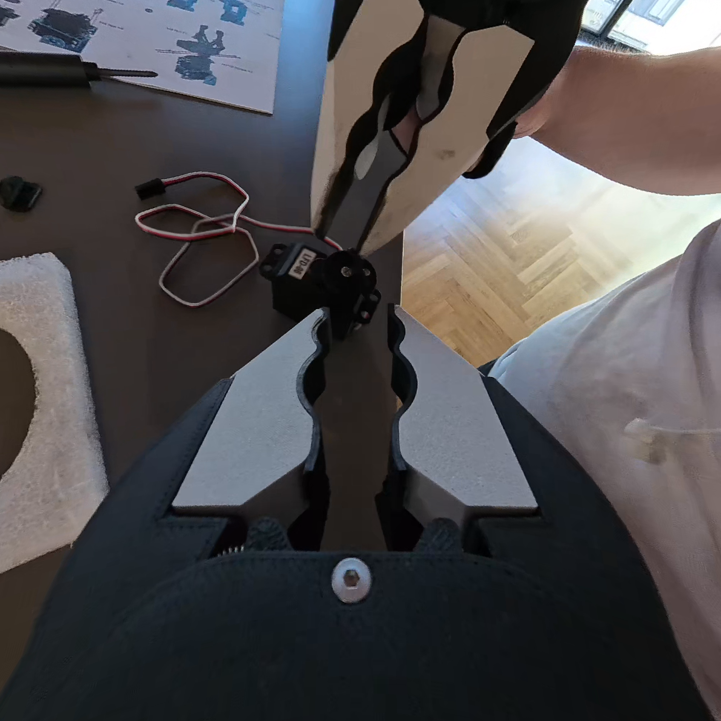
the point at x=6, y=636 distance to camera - 114 millimeters
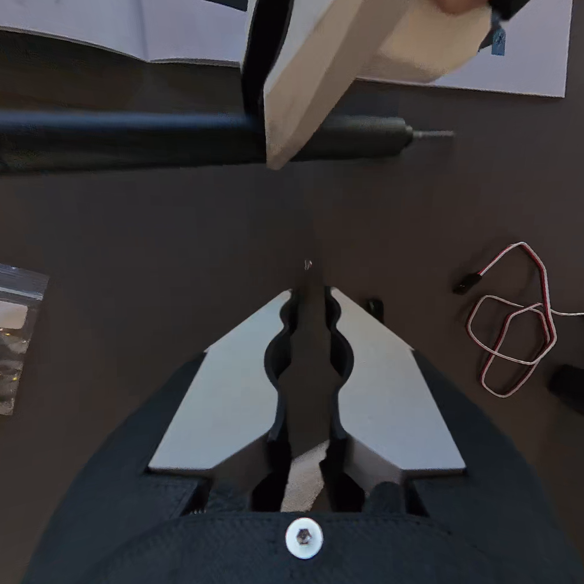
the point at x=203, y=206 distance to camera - 147 millimeters
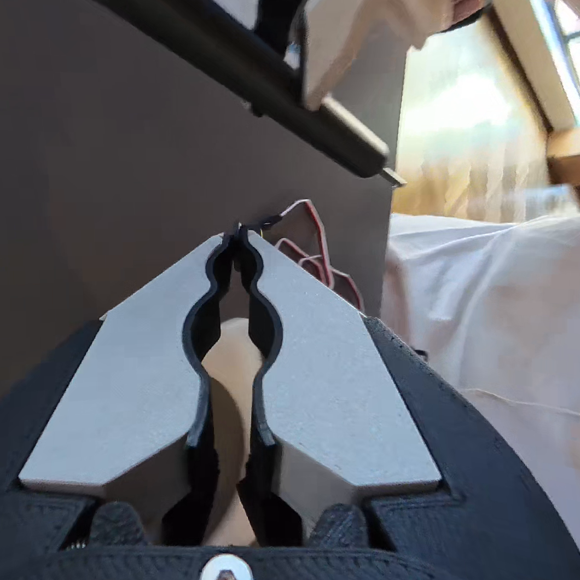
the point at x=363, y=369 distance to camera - 86 millimeters
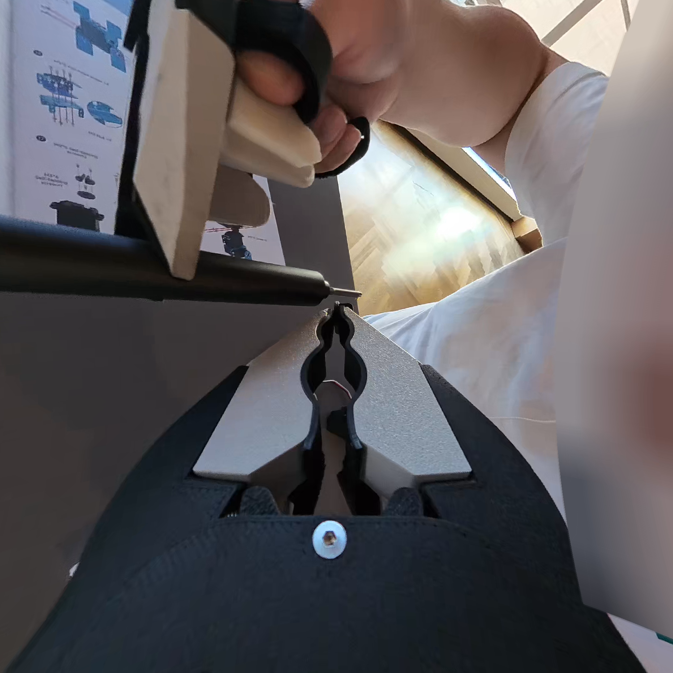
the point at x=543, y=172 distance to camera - 266 millimeters
